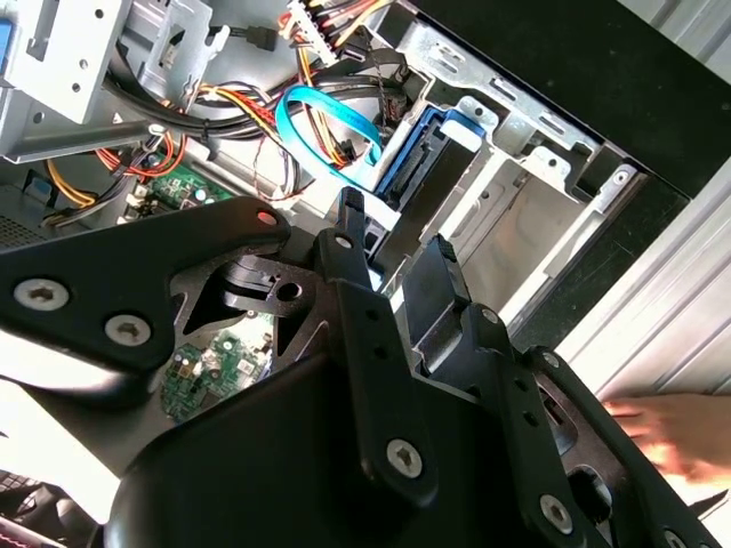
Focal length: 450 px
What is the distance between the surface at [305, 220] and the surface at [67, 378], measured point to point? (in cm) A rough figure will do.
~30 centimeters
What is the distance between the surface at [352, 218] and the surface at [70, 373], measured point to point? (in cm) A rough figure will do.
~9 centimeters
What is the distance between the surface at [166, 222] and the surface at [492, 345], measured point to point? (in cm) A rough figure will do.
~8 centimeters
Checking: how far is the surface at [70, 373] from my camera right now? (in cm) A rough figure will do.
~6 centimeters
